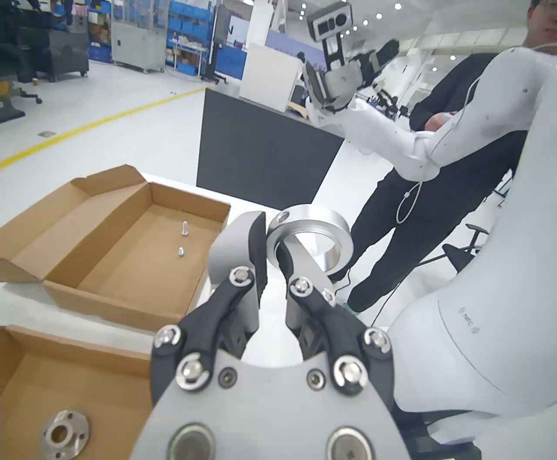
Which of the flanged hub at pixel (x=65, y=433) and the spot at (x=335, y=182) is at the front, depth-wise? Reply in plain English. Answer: The flanged hub at pixel (x=65, y=433) sits closer.
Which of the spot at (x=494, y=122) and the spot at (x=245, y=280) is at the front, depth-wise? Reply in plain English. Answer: The spot at (x=245, y=280) sits closer.
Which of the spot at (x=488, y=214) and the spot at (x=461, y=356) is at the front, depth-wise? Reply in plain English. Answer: The spot at (x=461, y=356) sits closer.
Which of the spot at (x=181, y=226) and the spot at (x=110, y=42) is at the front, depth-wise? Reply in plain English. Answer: The spot at (x=181, y=226) sits closer.
